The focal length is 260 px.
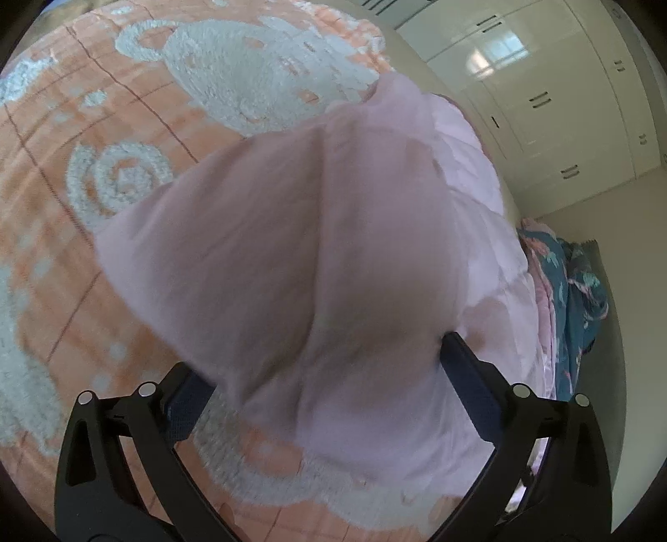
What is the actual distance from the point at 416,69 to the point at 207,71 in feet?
2.743

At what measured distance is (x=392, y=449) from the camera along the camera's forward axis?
0.090 m

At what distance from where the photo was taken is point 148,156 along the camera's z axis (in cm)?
10.3

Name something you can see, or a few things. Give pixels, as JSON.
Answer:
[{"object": "teal flowered quilt", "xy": [575, 300]}, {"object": "pale pink garment", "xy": [316, 249]}, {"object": "orange blanket", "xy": [84, 271]}, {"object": "white wardrobe", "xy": [542, 84]}]

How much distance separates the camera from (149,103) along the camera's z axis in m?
0.104

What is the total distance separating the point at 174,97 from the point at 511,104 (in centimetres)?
262.7

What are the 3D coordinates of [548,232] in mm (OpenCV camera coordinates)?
(1238, -195, 1086)

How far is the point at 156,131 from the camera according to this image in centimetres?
10.8

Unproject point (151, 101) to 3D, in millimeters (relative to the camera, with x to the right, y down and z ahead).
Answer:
(-113, -103, 105)

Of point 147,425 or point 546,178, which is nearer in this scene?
point 147,425

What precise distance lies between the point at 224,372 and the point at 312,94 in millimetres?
243

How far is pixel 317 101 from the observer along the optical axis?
0.699 ft

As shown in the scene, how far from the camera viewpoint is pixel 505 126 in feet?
5.737

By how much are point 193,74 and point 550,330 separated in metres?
1.137

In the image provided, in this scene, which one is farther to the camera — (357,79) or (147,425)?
(357,79)

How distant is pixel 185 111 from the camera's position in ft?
0.399

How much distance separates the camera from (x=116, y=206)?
89 mm

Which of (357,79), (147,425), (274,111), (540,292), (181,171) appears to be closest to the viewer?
(147,425)
